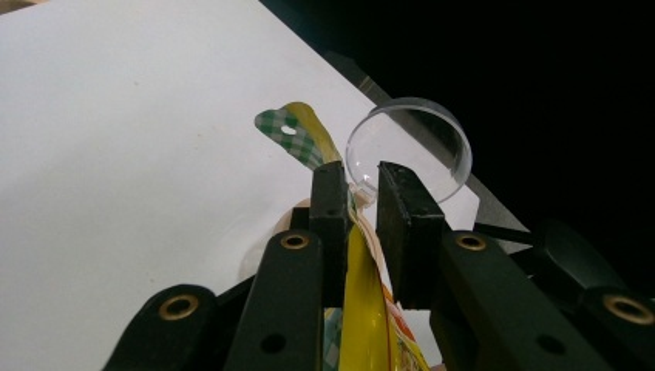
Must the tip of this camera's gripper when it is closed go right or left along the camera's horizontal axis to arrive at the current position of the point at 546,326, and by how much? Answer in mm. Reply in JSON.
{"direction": "right", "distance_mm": 24}

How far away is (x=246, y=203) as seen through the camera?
310 millimetres

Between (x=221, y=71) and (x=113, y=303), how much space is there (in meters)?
0.245

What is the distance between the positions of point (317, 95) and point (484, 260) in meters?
0.377

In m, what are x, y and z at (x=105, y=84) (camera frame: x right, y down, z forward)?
(-0.195, -0.089, 0.293)

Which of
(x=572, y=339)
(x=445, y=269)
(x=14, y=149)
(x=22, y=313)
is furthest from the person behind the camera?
(x=14, y=149)

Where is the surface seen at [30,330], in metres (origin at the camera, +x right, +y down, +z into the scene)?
(-0.182, 0.088, 0.204)

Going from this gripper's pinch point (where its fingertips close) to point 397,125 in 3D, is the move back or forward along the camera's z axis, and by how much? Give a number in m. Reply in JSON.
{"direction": "forward", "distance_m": 0.099}

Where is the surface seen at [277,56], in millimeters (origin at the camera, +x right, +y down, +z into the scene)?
(-62, -160, 414)

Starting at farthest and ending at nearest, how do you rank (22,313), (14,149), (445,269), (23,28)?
(23,28)
(14,149)
(22,313)
(445,269)

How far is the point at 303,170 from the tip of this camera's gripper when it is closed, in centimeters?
24.9

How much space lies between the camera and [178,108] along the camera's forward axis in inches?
12.47

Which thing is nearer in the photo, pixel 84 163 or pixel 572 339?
pixel 572 339

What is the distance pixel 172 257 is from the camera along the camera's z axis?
0.851 ft

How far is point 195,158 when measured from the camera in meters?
0.304

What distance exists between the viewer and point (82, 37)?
0.984 ft

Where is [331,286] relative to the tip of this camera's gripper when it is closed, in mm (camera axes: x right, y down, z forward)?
(-9, 23, -29)

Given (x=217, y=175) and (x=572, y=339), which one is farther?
(x=217, y=175)

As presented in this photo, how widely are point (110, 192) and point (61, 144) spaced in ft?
0.171

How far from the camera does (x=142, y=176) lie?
275 millimetres

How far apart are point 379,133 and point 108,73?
25.4cm

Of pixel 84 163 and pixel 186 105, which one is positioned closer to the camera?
pixel 84 163

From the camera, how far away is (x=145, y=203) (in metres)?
0.267

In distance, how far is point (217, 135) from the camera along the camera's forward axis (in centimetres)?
32.5

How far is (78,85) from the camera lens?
28.0cm
